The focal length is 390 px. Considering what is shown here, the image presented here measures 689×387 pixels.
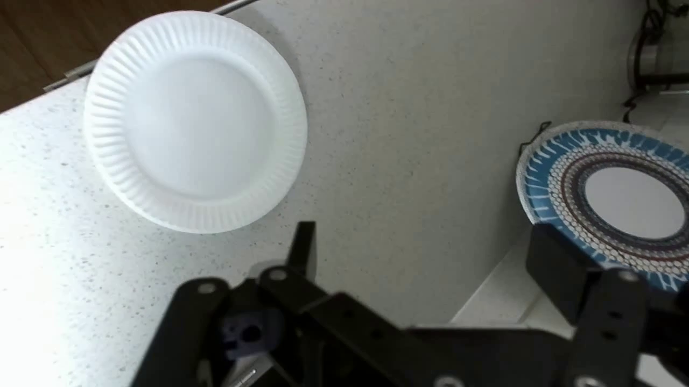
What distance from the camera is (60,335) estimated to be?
0.371 metres

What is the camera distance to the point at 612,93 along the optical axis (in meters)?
1.053

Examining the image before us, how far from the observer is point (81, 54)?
1.048 m

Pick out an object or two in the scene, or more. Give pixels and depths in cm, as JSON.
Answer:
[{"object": "white paper plate", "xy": [199, 126], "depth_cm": 41.6}, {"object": "round blue patterned platter", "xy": [546, 167], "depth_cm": 81.2}]

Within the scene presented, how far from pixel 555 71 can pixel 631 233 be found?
14.42 inches

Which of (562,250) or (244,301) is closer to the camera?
(244,301)

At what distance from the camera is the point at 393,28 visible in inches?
21.96

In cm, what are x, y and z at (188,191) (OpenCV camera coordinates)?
(-17.0, -0.4, 42.1)

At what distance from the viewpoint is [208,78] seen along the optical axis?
0.413 meters

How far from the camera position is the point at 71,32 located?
1028mm

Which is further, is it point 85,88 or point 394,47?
point 394,47

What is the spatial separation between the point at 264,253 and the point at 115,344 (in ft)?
0.585

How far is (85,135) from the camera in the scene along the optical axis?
0.357m

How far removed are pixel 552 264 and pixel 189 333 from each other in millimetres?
121

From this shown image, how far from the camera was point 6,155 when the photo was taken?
326mm

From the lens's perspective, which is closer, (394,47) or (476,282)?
(394,47)

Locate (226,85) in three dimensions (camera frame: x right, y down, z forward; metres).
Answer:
(-0.131, -0.119, 0.427)

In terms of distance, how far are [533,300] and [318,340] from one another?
30.71 inches
